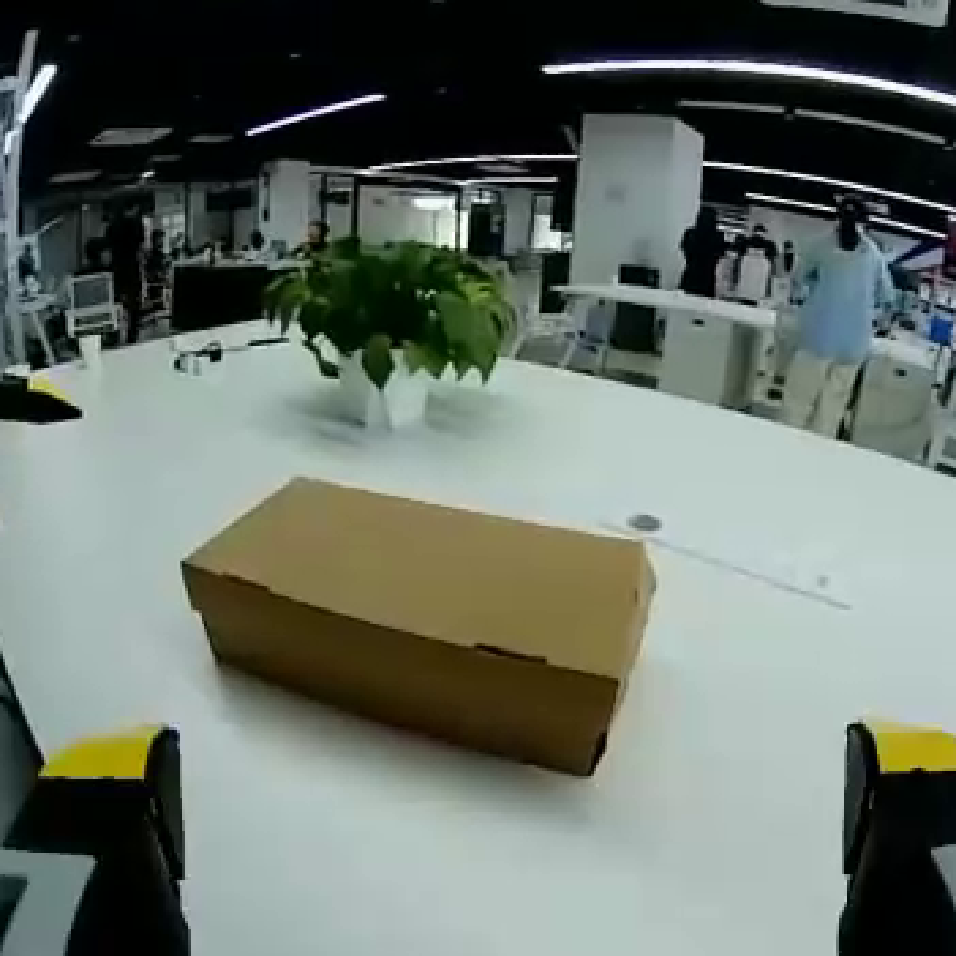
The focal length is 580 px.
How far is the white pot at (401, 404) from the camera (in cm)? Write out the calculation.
True size ≈ 13.3 cm
Opposite edges: (341, 389), (426, 389)
Size in the image = 426 - 341 = 85 px
Distance = focal length · true size / size in the image = 580 · 13.3 / 85 = 90.8 cm
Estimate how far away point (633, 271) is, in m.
5.169
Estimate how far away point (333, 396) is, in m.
1.018
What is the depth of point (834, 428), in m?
2.578
